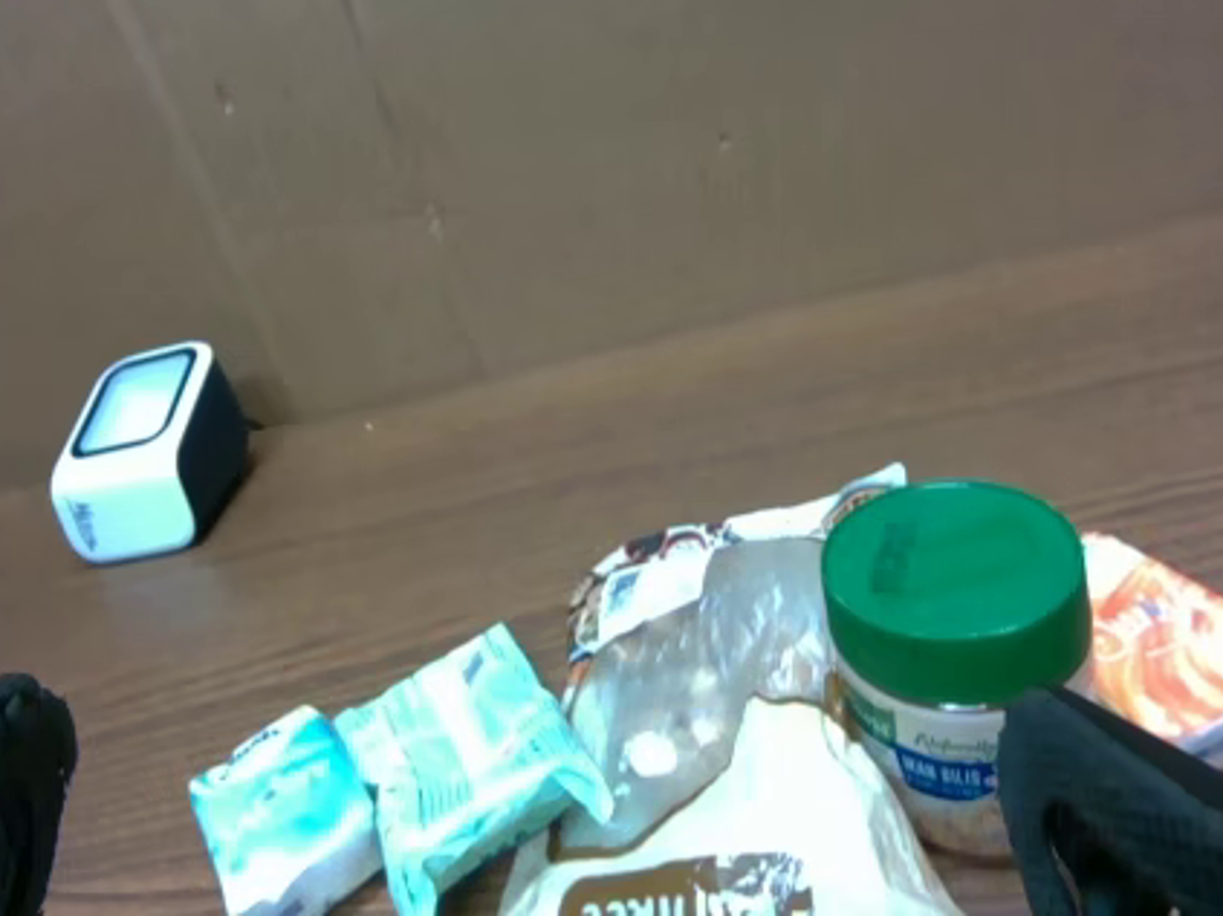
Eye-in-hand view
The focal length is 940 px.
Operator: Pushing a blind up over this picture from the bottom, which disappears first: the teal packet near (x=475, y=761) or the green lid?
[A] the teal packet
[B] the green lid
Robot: [A] the teal packet
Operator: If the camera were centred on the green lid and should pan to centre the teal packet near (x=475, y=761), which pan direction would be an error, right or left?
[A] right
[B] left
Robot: [A] right
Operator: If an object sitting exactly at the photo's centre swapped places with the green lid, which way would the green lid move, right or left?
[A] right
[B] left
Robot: [B] left
